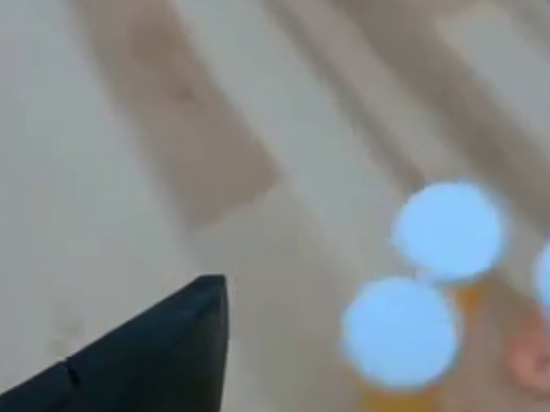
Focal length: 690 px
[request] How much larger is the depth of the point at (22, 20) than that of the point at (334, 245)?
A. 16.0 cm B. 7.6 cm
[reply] B
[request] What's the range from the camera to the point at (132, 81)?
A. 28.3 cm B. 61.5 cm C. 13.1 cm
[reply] A
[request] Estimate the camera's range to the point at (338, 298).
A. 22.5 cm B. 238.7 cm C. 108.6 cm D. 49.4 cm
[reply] A
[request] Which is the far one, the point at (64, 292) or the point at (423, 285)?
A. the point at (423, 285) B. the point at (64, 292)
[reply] B
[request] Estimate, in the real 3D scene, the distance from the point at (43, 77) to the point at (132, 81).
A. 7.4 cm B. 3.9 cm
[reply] B
